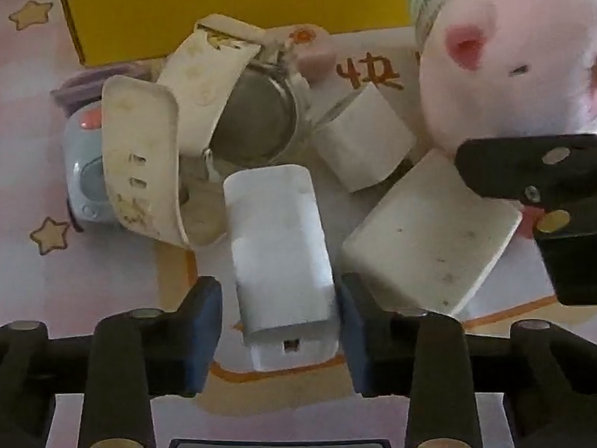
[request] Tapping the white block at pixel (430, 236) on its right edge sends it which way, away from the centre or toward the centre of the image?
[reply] toward the centre
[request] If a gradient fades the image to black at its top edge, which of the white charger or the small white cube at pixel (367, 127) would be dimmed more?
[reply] the small white cube
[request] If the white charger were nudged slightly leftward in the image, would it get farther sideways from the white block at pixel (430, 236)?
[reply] yes
